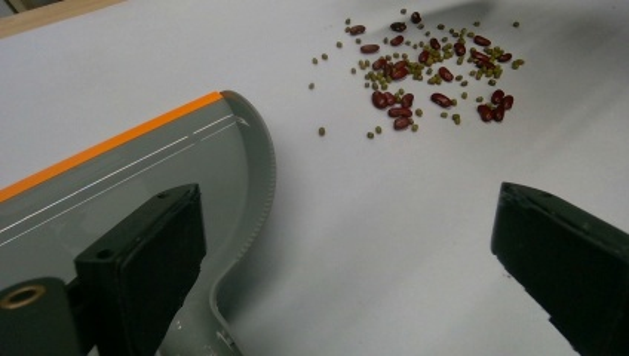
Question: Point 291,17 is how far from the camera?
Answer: 12.4 in.

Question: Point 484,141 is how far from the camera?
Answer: 8.7 in.

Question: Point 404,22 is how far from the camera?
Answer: 11.8 in.

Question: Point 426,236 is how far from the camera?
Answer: 7.2 in.

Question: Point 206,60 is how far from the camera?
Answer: 10.9 in.

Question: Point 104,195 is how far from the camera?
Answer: 7.8 in.

